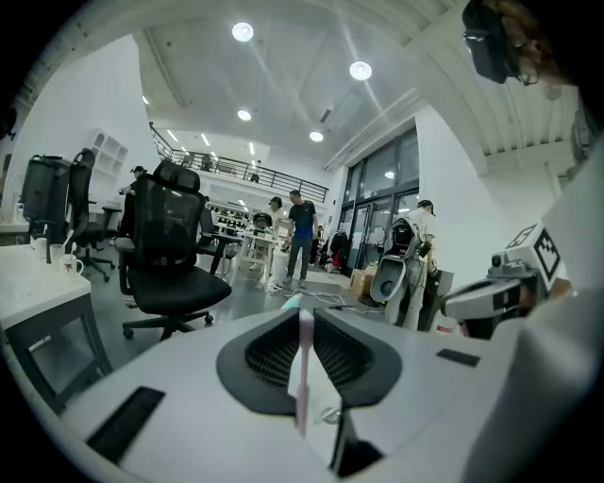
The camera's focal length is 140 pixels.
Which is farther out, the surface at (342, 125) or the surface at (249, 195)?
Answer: My answer is the surface at (249, 195).
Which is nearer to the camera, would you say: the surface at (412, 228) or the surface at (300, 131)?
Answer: The surface at (412, 228) is nearer the lens.
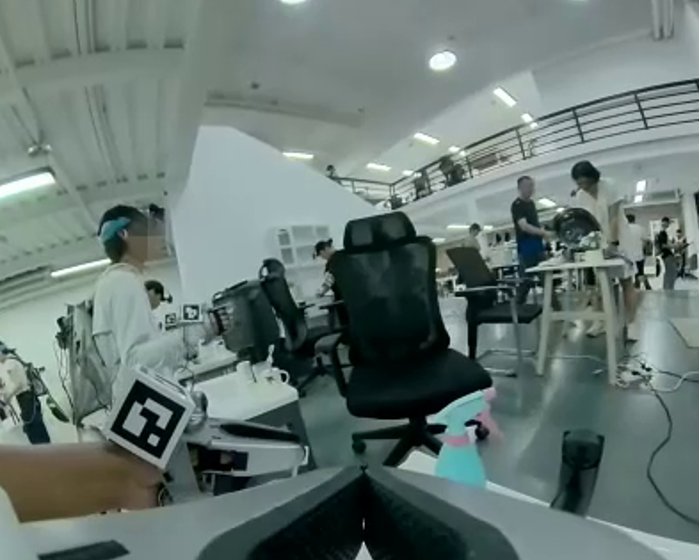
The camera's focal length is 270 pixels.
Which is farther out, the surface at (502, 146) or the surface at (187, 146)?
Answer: My answer is the surface at (502, 146).
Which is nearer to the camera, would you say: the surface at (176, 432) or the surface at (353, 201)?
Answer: The surface at (176, 432) is nearer the lens.
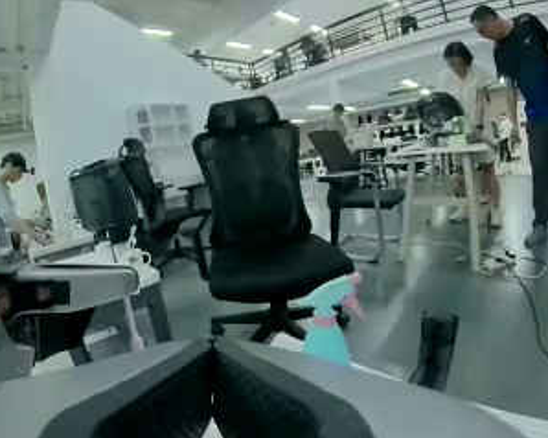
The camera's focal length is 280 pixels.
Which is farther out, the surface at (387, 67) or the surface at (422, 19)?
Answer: My answer is the surface at (387, 67).
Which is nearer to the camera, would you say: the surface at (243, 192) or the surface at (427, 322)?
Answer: The surface at (427, 322) is nearer the lens.
